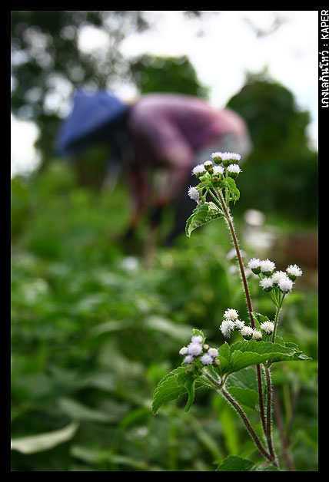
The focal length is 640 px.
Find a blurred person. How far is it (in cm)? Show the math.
Pixel: (154, 146)
Edge pixels: (61, 126), (247, 153)
Span in the image = sqrt((247 - 61)^2 + (153 - 126)^2) = 188 px
Actual span ≈ 86.3 cm
Distance from the camera = focal length * actual span / span in the image = 640 * 86.3 / 188 = 293.8 cm
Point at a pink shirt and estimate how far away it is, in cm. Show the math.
Pixel: (172, 137)
Edge pixels: (131, 172), (209, 106)
Span in the image = sqrt((209 - 131)^2 + (172 - 106)^2) = 102 px
Actual span ≈ 45.8 cm
Distance from the camera = focal length * actual span / span in the image = 640 * 45.8 / 102 = 287.4 cm
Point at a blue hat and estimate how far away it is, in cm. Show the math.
Pixel: (89, 120)
Edge pixels: (55, 150), (116, 97)
Span in the image = sqrt((116 - 55)^2 + (150 - 97)^2) = 81 px
Actual span ≈ 38.5 cm
Distance from the camera = focal length * actual span / span in the image = 640 * 38.5 / 81 = 304.2 cm
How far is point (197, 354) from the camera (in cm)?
105.1
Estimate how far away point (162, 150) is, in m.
2.74
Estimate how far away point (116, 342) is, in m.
1.73
